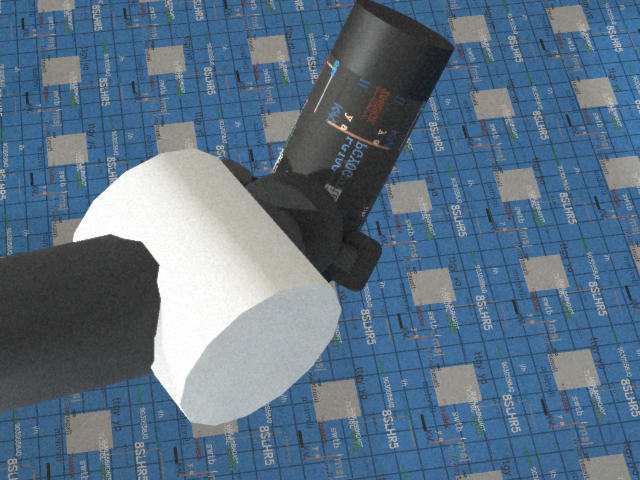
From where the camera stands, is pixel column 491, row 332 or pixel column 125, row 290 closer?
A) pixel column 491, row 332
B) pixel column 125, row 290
B
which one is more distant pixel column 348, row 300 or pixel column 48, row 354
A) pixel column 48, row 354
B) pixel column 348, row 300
B
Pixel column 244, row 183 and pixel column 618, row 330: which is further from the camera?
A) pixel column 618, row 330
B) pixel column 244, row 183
A
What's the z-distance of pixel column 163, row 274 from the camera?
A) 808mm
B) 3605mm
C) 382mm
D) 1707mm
A
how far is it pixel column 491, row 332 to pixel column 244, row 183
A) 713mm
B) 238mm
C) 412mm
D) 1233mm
D
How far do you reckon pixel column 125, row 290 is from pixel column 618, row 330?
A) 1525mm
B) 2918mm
A
